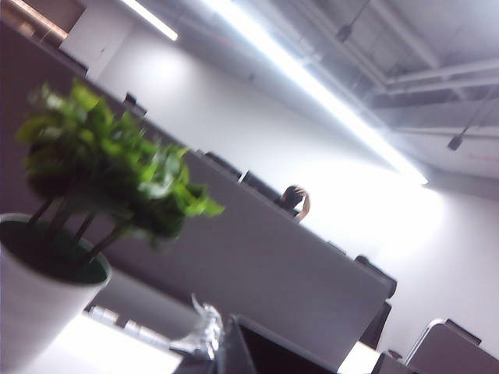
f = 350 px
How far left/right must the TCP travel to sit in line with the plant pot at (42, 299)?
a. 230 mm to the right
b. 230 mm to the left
b
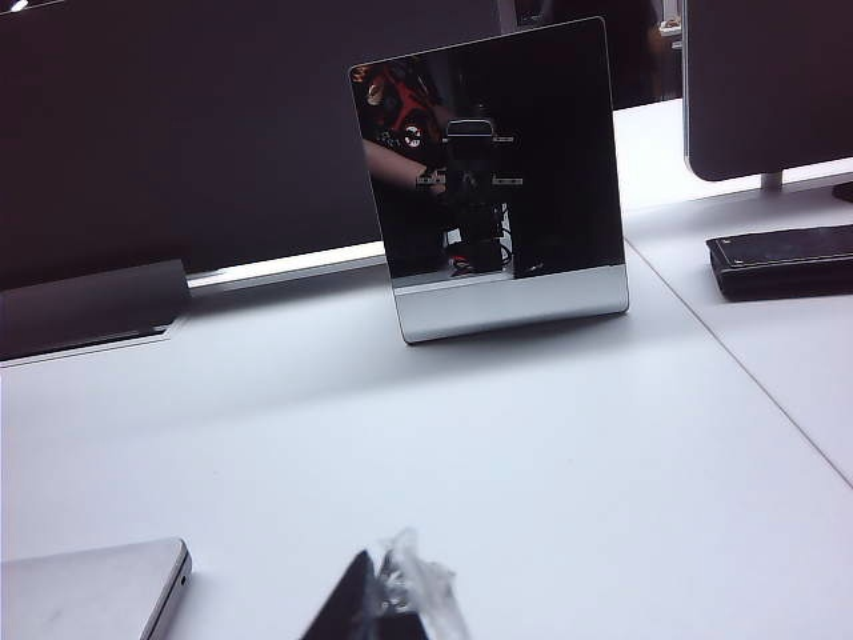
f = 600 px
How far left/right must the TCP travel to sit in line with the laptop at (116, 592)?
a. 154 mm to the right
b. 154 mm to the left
b
